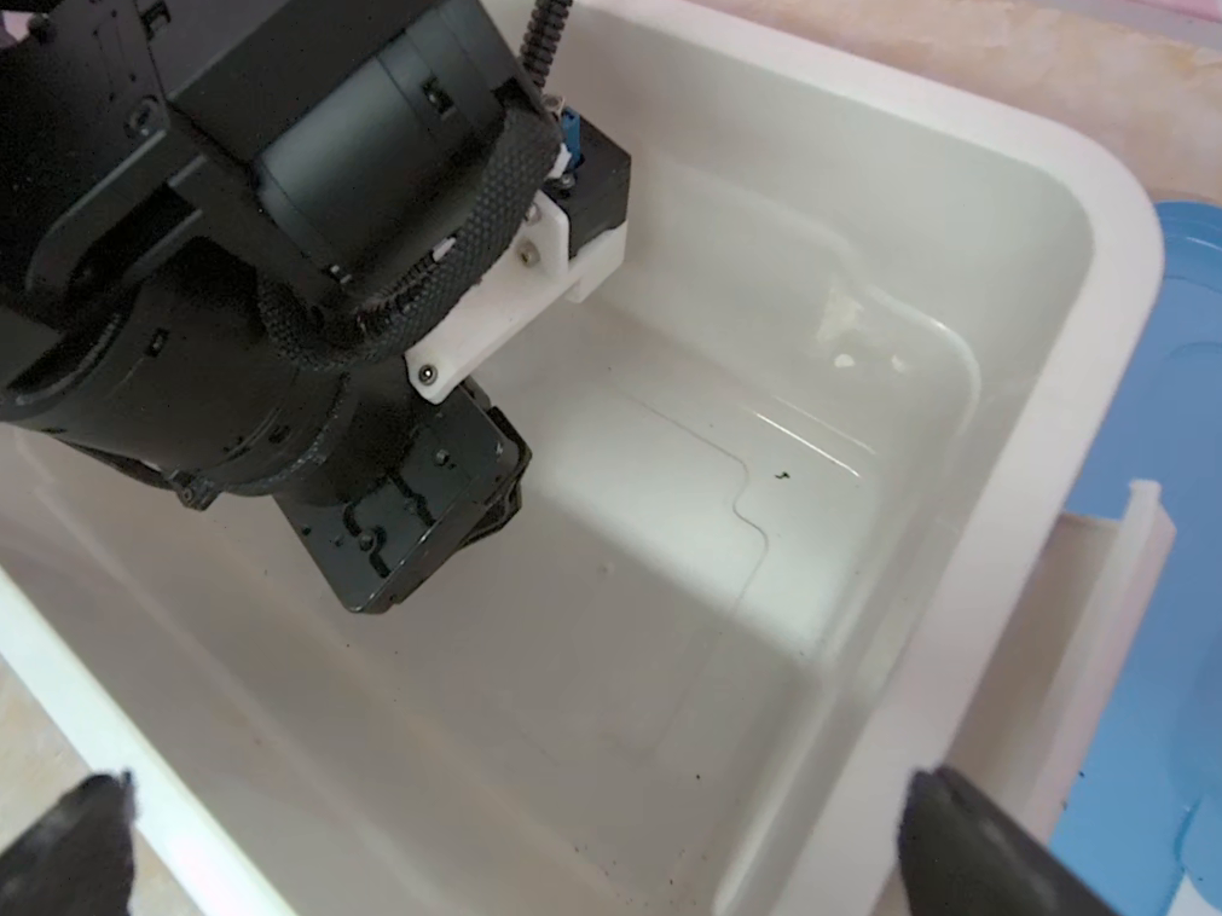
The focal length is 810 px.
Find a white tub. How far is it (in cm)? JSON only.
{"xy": [523, 817], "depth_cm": 30.4}
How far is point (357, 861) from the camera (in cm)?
19.2
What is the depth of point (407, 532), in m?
0.235
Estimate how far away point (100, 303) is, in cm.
14.2
